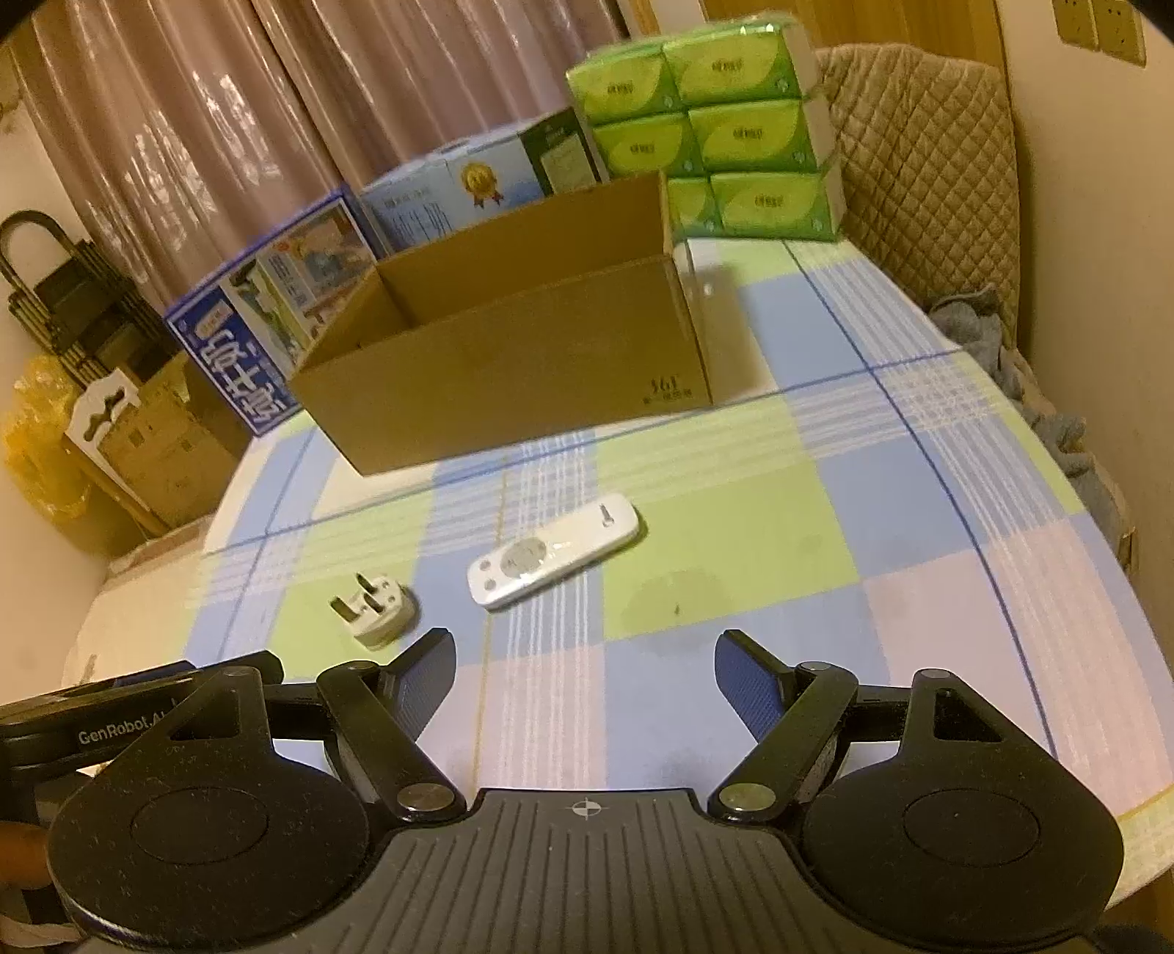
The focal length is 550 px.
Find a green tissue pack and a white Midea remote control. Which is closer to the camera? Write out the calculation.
Green tissue pack: pixel (772, 133), depth ≈ 42.5 cm
White Midea remote control: pixel (605, 525), depth ≈ 33.9 cm
Depths: 33.9 < 42.5
Answer: white Midea remote control
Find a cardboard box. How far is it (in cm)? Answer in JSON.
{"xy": [544, 319], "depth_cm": 34.8}
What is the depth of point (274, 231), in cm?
49.4
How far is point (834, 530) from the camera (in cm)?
29.3
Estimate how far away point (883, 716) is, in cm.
7.8
